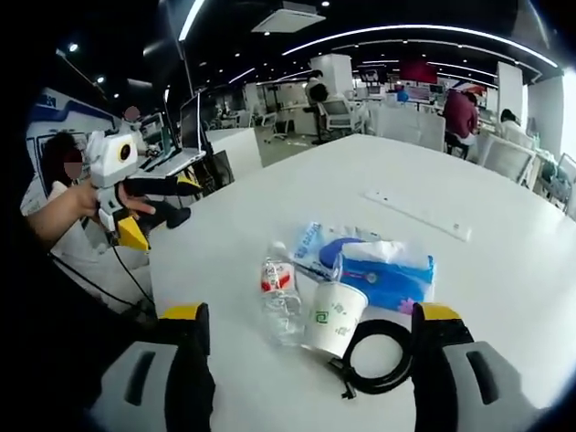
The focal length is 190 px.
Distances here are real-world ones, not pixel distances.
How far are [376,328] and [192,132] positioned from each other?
2.917ft

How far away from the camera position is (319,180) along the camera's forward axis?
626 millimetres

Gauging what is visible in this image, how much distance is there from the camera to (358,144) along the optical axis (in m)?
0.891

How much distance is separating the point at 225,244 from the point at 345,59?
5.177 meters

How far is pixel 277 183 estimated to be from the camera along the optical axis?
66.5cm

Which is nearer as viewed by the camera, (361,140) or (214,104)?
(361,140)

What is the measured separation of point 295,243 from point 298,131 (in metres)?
4.210

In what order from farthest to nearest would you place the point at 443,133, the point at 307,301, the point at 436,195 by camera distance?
the point at 443,133
the point at 436,195
the point at 307,301

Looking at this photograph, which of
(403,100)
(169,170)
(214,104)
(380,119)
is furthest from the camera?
(214,104)

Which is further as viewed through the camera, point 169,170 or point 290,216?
point 169,170

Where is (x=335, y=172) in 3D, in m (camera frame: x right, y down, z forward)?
(0.167, -0.156, 0.659)

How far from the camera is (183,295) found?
33.8cm

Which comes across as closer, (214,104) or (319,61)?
(319,61)

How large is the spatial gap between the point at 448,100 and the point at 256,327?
2.522m

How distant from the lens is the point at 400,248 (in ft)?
0.756

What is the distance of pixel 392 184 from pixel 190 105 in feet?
2.894

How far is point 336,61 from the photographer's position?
11.227ft

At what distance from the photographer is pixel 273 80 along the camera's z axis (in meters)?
4.606

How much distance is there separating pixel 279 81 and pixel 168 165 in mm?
5180

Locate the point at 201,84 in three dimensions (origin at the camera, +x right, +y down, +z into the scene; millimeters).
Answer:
(-2563, -3741, 4174)

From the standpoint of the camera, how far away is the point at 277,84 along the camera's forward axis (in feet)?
14.866

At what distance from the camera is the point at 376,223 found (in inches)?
16.09

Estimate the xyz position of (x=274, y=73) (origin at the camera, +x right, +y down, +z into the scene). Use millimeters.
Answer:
(-494, -4186, 4551)
